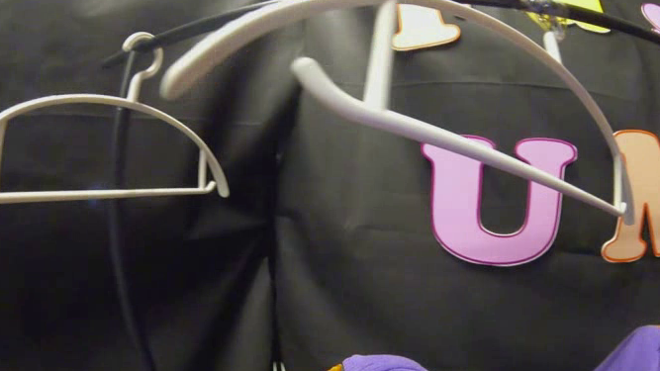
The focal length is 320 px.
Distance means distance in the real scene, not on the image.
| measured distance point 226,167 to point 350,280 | 34.9 centimeters. |
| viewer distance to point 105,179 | 35.3 centimeters. |
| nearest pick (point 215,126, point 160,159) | Point 160,159. |
